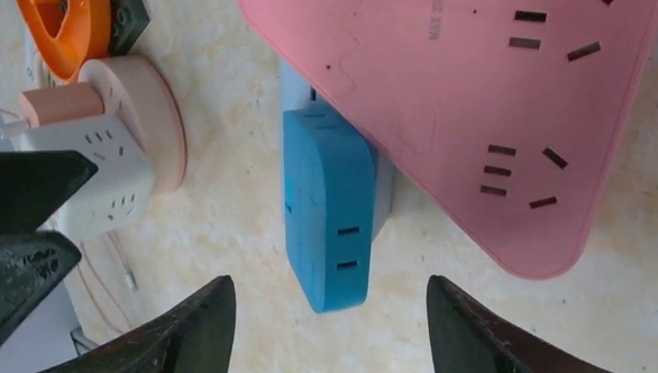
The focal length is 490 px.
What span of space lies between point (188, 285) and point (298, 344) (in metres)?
0.13

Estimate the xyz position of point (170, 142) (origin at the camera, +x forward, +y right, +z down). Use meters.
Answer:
(0.323, -0.104, -0.028)

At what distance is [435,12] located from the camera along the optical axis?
0.13 m

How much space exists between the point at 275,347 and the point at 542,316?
200mm

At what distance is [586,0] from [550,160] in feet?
0.13

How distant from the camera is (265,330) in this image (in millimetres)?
333

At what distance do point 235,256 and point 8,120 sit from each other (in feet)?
1.59

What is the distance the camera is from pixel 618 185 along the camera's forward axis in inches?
5.96

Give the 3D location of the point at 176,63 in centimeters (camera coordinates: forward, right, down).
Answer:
(31.3, -9.5, -7.7)

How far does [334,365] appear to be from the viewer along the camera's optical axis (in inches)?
11.33

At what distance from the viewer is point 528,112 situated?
129 millimetres

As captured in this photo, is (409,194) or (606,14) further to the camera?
(409,194)

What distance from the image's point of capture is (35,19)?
389mm

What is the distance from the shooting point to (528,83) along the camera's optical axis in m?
0.13

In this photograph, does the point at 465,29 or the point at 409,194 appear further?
the point at 409,194

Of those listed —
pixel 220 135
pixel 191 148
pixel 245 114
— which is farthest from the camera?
pixel 191 148

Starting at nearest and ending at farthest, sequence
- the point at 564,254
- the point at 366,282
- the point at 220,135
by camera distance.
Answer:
the point at 564,254 < the point at 366,282 < the point at 220,135

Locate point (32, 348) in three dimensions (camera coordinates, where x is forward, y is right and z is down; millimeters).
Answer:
(712, -439, 240)

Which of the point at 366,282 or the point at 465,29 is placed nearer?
the point at 465,29

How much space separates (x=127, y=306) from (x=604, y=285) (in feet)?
1.61

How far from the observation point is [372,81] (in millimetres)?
144

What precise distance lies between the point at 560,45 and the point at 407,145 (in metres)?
0.05

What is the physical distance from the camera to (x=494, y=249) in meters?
0.15
